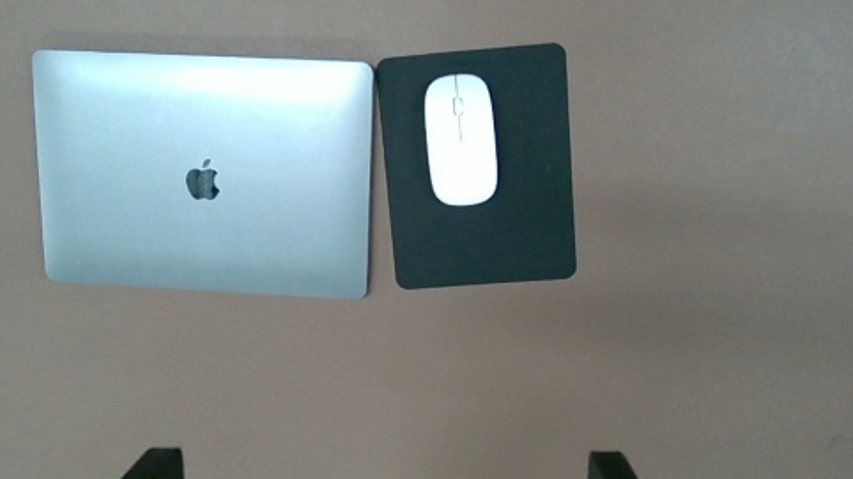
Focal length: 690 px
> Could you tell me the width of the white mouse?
60mm
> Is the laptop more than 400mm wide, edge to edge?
nope
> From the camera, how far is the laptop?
613mm
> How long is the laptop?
303mm
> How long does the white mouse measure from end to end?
115mm
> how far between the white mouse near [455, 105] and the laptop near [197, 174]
238mm
